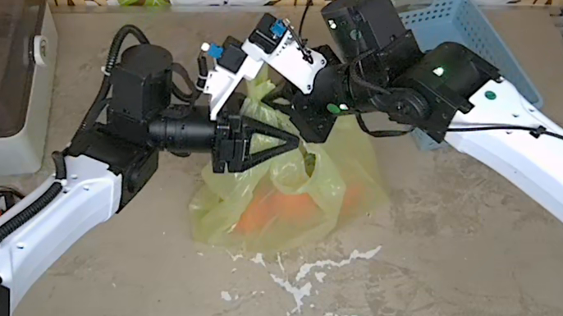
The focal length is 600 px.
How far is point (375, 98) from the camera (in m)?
0.567
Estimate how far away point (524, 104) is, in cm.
51.8
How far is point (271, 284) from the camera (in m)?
0.884
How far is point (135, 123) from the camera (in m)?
0.649
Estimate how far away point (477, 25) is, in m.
1.131
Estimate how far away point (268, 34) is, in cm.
64.0
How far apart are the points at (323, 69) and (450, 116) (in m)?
0.179
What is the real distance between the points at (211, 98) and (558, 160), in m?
0.372
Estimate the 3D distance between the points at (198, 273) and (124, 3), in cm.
60.3
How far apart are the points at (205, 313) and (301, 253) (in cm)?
16.5
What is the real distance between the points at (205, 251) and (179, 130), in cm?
31.0
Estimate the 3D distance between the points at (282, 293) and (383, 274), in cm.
15.4
